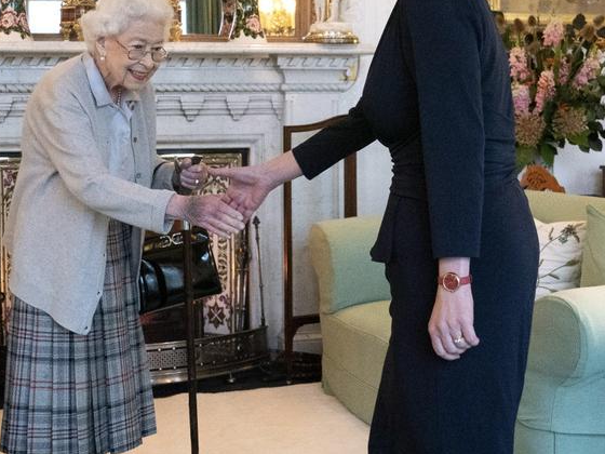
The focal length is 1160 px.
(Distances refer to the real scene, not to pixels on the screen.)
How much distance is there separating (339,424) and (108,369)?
155 centimetres

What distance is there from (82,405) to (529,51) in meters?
3.19

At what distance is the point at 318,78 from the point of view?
5500 mm

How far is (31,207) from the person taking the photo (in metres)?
2.78

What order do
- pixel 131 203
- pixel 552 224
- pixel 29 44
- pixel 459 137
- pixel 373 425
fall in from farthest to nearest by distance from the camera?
pixel 29 44 > pixel 552 224 > pixel 131 203 > pixel 373 425 > pixel 459 137

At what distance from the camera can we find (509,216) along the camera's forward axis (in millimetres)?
1894

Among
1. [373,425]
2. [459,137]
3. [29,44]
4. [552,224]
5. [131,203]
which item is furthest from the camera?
[29,44]

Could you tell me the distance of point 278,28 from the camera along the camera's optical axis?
5576 millimetres

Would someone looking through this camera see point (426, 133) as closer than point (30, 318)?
Yes

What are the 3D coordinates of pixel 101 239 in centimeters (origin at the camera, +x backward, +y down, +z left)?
(-278, 3, 48)

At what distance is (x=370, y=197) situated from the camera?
5724 mm

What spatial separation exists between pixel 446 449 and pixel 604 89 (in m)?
3.77

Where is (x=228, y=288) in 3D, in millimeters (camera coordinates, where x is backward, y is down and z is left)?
(-5462, 287, 347)

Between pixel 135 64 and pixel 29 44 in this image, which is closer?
pixel 135 64

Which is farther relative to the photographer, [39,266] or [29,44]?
[29,44]

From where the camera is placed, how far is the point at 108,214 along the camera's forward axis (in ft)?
8.76

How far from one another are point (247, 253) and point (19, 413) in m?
2.73

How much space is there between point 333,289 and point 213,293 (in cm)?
65

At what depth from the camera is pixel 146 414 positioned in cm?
303

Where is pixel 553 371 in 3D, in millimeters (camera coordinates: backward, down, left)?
(-2872, 361, -629)

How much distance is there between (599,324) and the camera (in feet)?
9.15

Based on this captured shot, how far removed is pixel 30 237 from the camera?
9.10 ft

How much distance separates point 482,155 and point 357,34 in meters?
3.98
